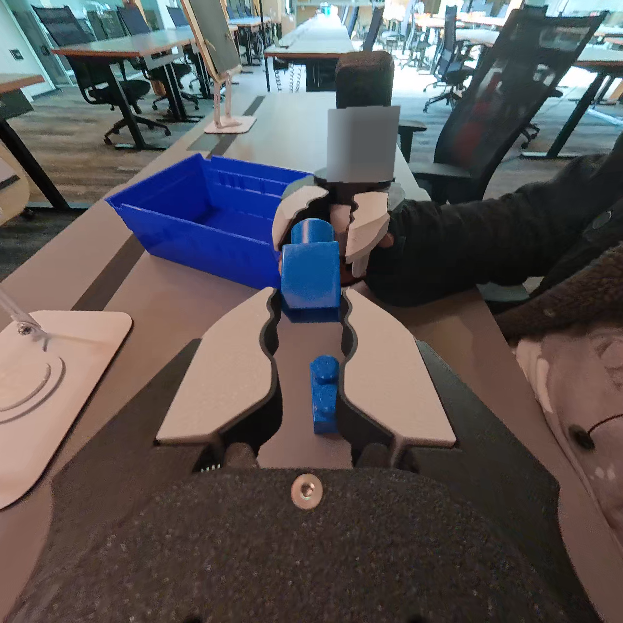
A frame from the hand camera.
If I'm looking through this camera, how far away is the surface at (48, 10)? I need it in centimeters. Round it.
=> Estimated at 228 centimeters.
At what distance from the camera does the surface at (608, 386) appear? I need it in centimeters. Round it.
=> Somewhere near 24 centimeters.
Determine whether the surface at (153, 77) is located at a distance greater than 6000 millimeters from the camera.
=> no
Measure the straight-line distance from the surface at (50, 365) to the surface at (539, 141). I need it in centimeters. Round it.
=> About 434 centimeters apart.
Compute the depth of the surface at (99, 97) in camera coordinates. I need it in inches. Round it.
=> That's 101 inches.
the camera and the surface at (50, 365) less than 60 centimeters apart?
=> yes
